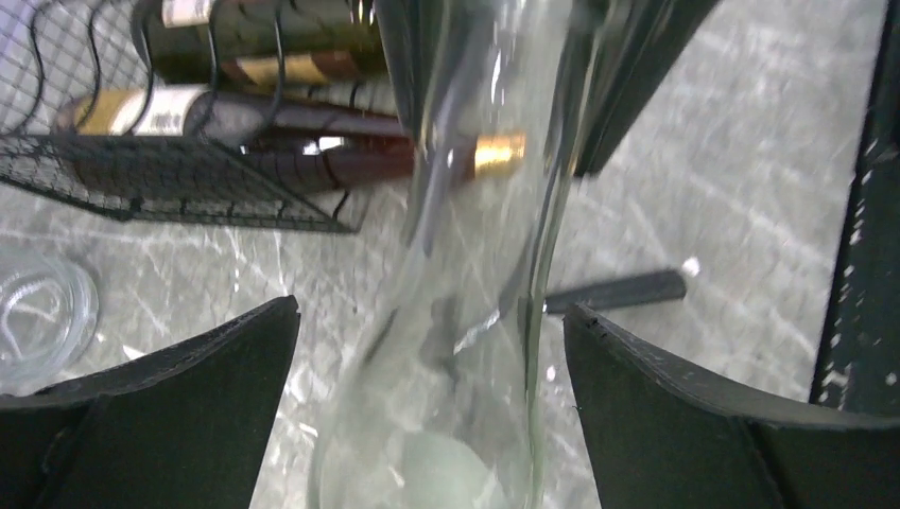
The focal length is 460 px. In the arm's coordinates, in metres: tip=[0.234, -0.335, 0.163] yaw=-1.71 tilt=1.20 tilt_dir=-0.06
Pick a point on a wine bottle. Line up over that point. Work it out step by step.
Wine bottle: pixel (329, 31)
Going straight down, the gripper lands at: (485, 354)
Gap right in the image ≈ -0.086 m
Gap up in the image ≈ 0.191 m
Image right, in the arm's axes = (cos(yaw), sin(yaw)) = (cos(-1.71), sin(-1.71)) = (-0.139, -0.990)
Image up, in the arm's axes = (-sin(yaw), cos(yaw)) = (0.990, -0.139)
Move = gap right × image right + gap up × image up = -0.086 × (-0.139, -0.990) + 0.191 × (0.990, -0.139) = (0.201, 0.059) m
Goal = tip + move = (0.234, -0.335) + (0.201, 0.059) = (0.435, -0.276) m
Distance to move = √(0.201² + 0.059²) = 0.209 m
Lined up before moving (within 0.02 m)? 0.209 ≥ 0.02, so no
